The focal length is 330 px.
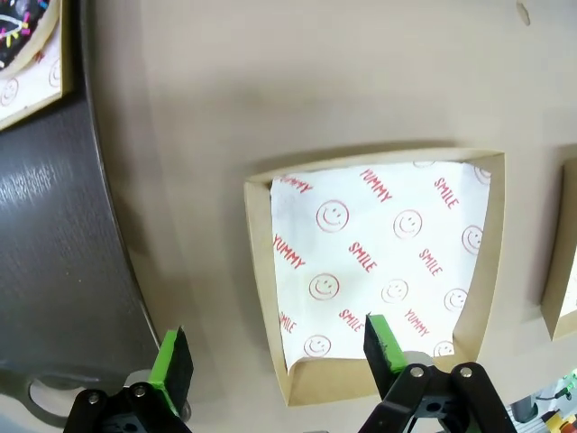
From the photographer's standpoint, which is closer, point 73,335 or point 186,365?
point 186,365

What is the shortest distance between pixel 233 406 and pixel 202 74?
0.227m

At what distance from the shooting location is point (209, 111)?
0.512 ft

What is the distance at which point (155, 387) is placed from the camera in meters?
0.089

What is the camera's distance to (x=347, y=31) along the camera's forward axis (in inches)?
5.70

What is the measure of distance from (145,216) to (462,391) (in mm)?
171

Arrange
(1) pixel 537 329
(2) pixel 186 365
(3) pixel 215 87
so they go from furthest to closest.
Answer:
(1) pixel 537 329, (3) pixel 215 87, (2) pixel 186 365

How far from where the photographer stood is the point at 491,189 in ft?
0.505

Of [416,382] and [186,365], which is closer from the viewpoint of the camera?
[416,382]

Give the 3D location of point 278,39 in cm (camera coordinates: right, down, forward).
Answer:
(-0.5, -9.0, 14.6)

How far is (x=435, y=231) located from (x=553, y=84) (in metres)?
0.136

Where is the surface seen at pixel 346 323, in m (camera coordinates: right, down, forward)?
(0.037, 0.065, 0.197)

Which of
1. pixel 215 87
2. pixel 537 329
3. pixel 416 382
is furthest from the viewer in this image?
pixel 537 329

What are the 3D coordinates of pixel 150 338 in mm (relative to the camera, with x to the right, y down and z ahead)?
(-92, 79, 196)

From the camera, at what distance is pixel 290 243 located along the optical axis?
0.588 feet

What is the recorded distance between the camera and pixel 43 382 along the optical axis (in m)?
0.212

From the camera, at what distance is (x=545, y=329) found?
0.214m

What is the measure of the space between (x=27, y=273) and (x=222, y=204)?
0.159 metres

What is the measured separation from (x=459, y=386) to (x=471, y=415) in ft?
0.040

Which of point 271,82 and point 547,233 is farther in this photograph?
point 547,233

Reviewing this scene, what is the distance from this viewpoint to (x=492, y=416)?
0.064m

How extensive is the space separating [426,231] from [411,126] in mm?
61

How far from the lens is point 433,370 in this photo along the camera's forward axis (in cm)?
9.2
